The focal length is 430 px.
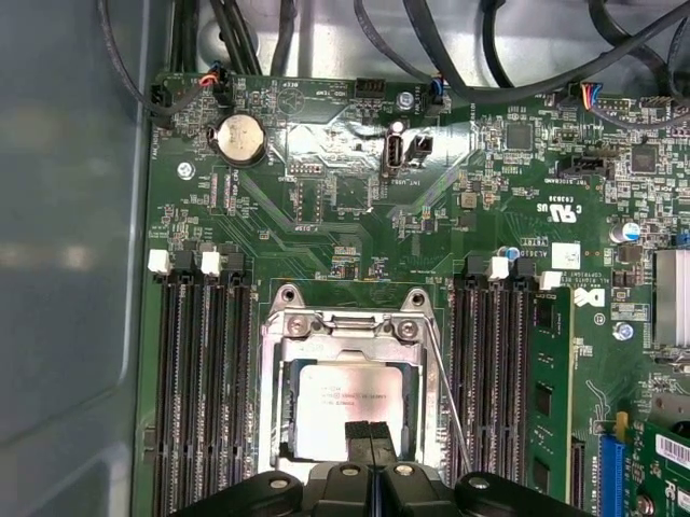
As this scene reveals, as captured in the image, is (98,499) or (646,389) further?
(646,389)

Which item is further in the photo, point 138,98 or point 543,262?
point 543,262

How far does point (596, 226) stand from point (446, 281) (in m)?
0.07

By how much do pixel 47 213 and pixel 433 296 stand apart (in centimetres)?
14.4

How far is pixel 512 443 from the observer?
18.2cm

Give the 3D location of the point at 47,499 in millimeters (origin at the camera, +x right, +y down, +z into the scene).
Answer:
(-91, 73, 131)

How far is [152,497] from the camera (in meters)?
0.18

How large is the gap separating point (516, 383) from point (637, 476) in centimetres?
5.6

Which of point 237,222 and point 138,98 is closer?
point 138,98

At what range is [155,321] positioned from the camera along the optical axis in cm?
17.9

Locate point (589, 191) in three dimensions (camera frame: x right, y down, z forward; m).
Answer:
(0.111, -0.032, 0.191)

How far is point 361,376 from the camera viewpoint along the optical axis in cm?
17.6

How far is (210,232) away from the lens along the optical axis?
18.4cm

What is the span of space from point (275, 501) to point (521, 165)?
0.545ft

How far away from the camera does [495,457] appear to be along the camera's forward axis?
18.2 centimetres

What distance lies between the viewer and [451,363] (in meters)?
0.18

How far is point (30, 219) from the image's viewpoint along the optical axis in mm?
118
